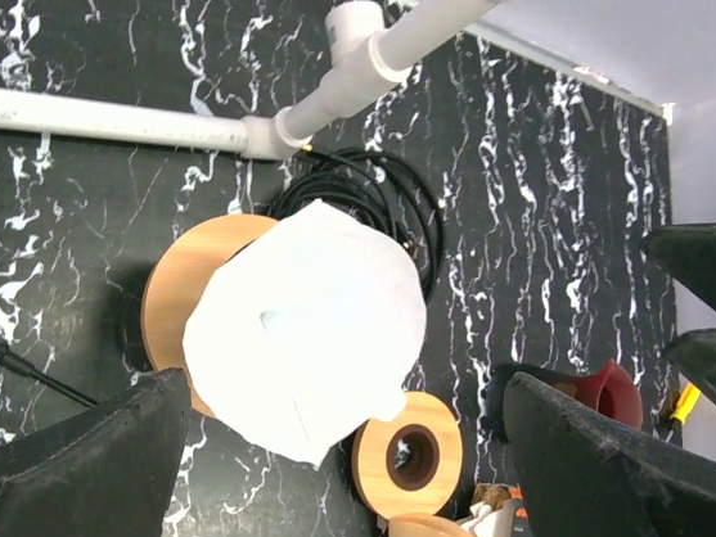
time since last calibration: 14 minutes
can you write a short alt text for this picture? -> a robot gripper's view of assorted items on a dark marbled surface.
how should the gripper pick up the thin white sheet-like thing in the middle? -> pinch an edge gently
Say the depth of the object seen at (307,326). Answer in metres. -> 0.235
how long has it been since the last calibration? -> it's been 14 minutes since the last calibration.
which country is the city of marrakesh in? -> marrakesh is in morocco.
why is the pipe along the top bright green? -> it isn't green, the pipe is white.
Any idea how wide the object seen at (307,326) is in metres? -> 0.111
